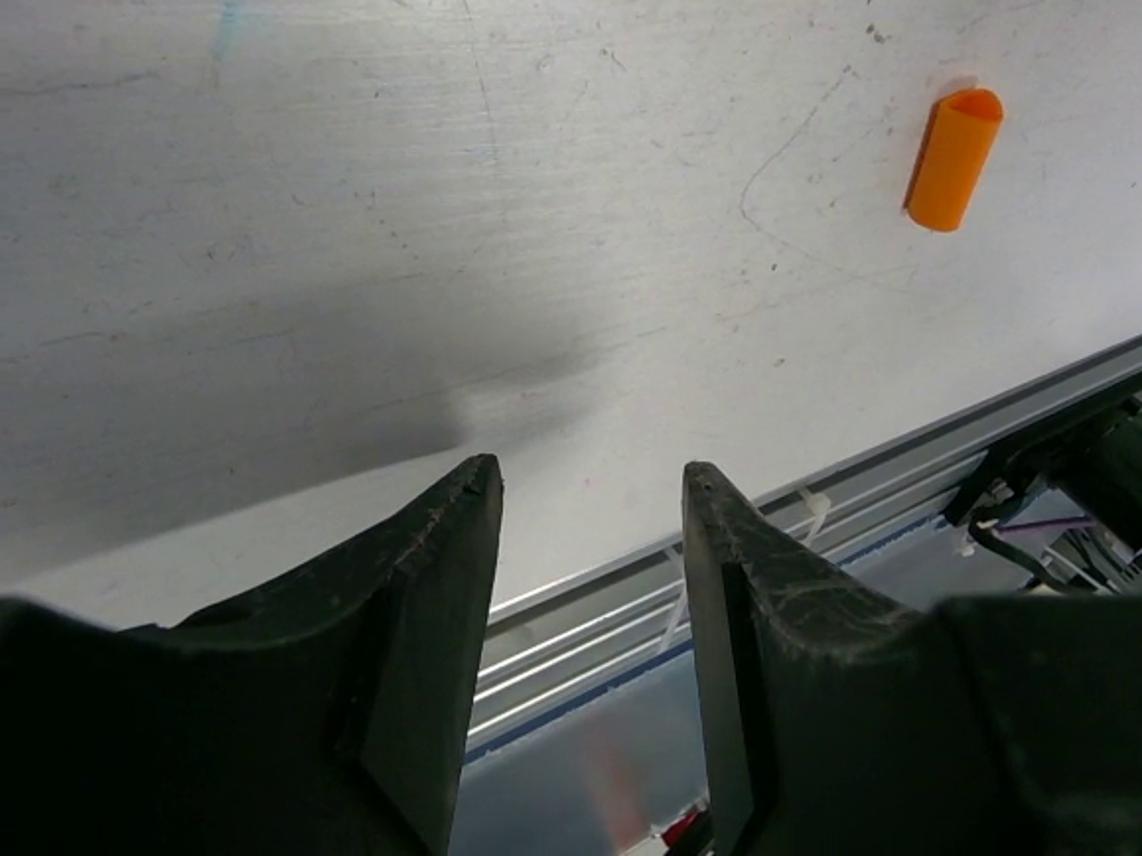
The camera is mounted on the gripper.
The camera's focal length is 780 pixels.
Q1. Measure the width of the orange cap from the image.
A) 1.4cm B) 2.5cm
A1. A

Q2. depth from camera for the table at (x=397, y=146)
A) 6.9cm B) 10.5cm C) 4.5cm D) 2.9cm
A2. B

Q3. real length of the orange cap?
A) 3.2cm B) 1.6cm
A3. A

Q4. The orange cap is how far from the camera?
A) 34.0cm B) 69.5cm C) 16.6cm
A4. C

